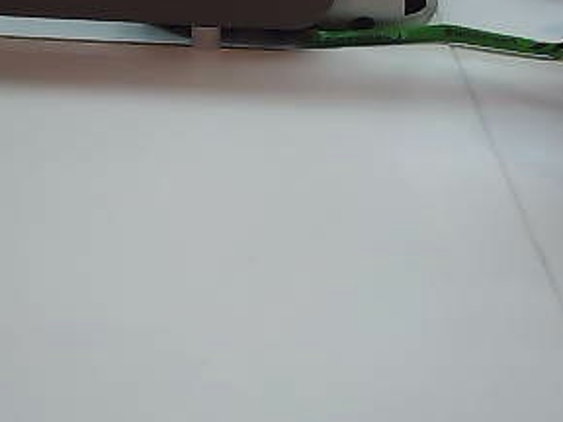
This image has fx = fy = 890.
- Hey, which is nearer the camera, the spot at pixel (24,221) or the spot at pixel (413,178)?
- the spot at pixel (24,221)
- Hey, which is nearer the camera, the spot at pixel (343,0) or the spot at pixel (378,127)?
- the spot at pixel (378,127)
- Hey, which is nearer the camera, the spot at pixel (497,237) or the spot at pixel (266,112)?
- the spot at pixel (497,237)
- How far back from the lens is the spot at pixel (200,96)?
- ~0.631 m
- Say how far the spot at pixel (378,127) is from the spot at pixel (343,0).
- ~0.184 m
